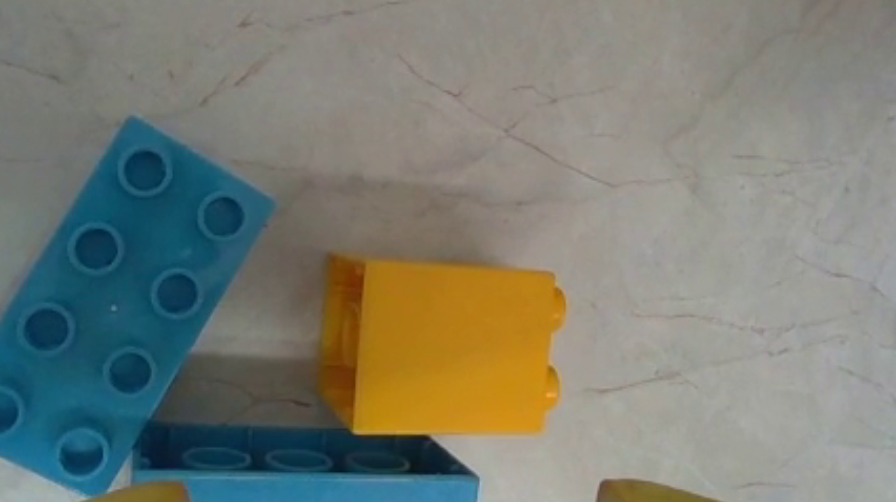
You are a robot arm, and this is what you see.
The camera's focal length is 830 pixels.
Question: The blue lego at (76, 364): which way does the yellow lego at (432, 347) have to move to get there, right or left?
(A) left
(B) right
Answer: A

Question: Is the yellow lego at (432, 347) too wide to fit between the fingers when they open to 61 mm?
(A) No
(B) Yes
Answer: A

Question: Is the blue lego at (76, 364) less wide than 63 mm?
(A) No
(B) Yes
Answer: B

